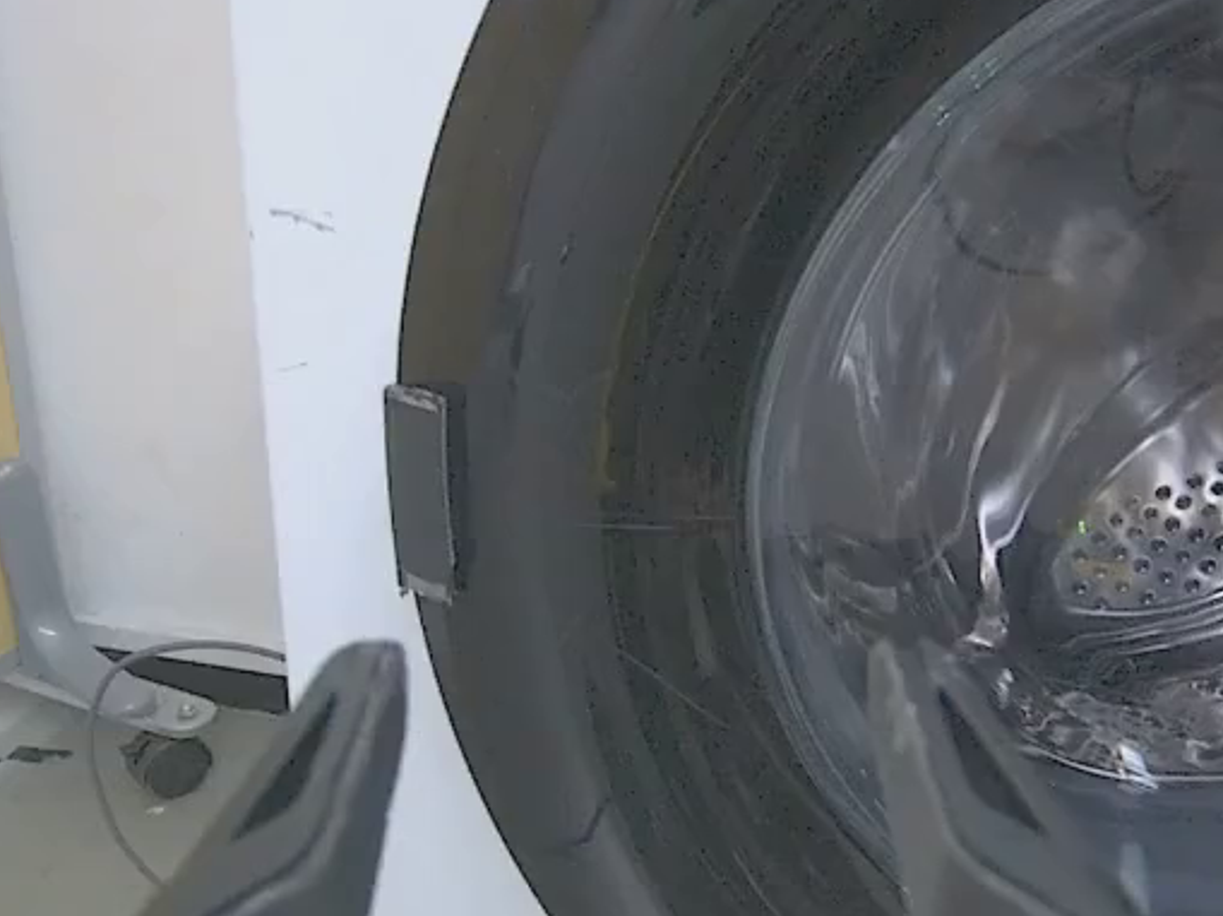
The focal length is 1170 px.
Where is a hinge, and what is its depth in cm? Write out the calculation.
Position in the image: (424, 486)
Endpoints: (422, 384), (430, 600)
Span in pixels = √((430 - 422)² + (600 - 384)²) = 216 px
True span ≈ 6.1 cm
Depth = focal length · true span / span in pixels = 1170 · 6.1 / 216 = 33.0 cm
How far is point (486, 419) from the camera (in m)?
0.315
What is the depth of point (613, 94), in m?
0.283
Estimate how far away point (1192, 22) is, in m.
0.288
